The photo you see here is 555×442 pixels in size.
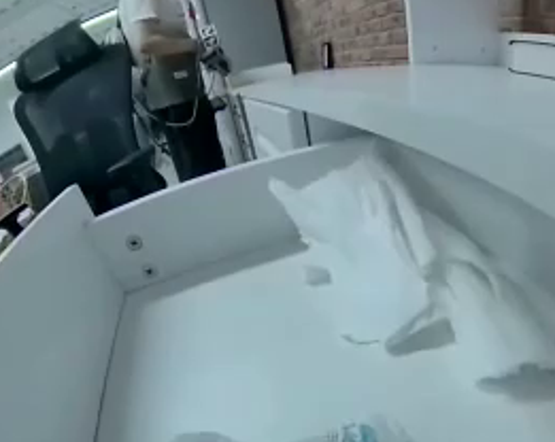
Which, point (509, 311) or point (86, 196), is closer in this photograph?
point (509, 311)

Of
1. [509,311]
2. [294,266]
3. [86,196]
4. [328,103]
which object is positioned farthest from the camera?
[86,196]

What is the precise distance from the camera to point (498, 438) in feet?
0.358

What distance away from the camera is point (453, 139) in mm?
98

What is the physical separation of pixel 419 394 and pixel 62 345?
221mm

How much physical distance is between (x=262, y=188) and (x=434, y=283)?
17.4 centimetres

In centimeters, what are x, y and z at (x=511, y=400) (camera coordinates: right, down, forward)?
(12.5, 8.3, 12.6)

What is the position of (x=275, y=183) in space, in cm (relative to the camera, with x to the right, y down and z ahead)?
(-0.2, -3.1, 27.7)

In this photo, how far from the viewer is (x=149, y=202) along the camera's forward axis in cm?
28.6

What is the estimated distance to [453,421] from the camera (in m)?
0.124

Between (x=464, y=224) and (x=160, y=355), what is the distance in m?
0.231

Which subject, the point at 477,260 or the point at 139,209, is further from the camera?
the point at 139,209

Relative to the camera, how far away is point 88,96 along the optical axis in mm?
1126

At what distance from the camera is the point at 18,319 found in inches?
5.84

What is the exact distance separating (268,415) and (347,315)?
0.281 ft

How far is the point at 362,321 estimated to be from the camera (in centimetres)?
19.1

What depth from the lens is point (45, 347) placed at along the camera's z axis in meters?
0.159
